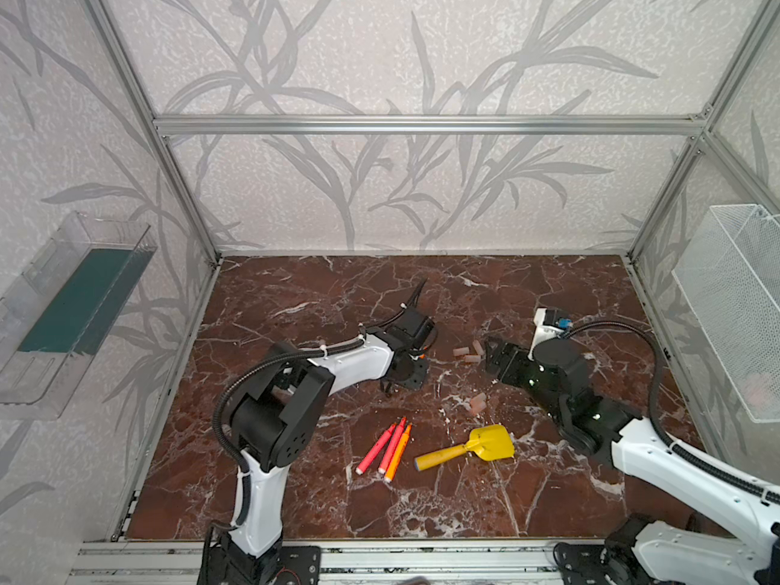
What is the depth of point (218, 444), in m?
0.513
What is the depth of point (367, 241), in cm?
125.5
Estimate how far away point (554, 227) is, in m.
1.226
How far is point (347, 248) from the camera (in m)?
1.271
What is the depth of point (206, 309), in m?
1.127
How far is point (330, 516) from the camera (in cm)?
81.1
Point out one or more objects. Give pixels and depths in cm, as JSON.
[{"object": "yellow toy shovel", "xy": [491, 442], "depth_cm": 89.8}]
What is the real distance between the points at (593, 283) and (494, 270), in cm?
26.0
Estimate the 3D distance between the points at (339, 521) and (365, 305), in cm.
50.2
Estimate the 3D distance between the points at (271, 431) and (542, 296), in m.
0.828
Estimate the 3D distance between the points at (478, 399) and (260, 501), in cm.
51.7
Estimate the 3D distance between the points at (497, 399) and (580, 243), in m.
0.569
